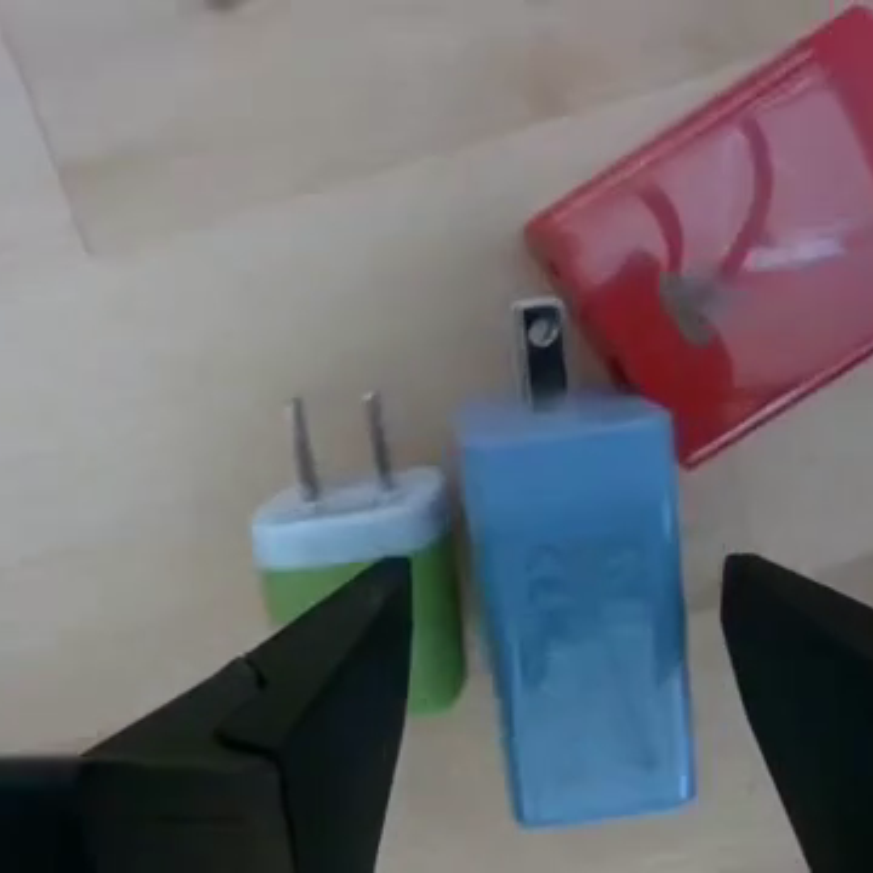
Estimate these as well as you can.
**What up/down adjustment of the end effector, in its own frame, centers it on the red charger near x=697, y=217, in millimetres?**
Move 48 millimetres up.

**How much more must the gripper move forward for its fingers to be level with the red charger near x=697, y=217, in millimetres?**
12 millimetres ahead.

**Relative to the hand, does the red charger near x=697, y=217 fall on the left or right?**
Right, I think.

